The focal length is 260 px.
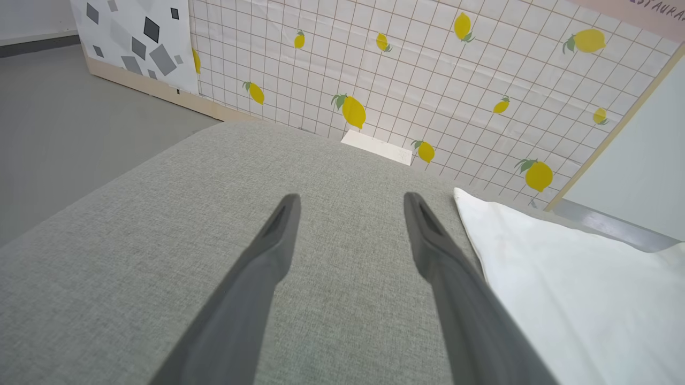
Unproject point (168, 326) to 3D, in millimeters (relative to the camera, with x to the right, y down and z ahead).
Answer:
(-92, 77, 137)

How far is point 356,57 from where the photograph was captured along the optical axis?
717mm

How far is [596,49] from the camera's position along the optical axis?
561 mm

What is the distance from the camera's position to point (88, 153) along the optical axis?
724 millimetres

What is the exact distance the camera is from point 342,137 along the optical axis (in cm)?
86.3

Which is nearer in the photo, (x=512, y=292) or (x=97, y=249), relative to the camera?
(x=97, y=249)

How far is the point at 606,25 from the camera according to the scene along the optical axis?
21.02 inches

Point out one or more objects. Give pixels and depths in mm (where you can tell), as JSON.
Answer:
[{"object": "small white block", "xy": [377, 147]}, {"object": "lemon-print wall", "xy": [428, 79], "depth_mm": 697}]

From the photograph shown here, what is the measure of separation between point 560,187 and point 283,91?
87.3 cm

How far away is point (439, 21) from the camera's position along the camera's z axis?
0.62 meters

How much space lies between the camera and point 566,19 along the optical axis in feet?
1.80

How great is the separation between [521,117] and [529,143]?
0.261ft

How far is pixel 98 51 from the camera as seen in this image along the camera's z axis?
94.7 centimetres

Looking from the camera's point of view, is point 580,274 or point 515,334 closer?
point 515,334

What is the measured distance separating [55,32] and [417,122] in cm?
170.8

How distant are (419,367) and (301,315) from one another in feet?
0.24

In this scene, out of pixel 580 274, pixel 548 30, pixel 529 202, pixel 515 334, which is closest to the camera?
pixel 515 334

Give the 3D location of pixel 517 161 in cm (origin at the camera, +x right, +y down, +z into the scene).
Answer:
(50.0, -6.3, 74.2)
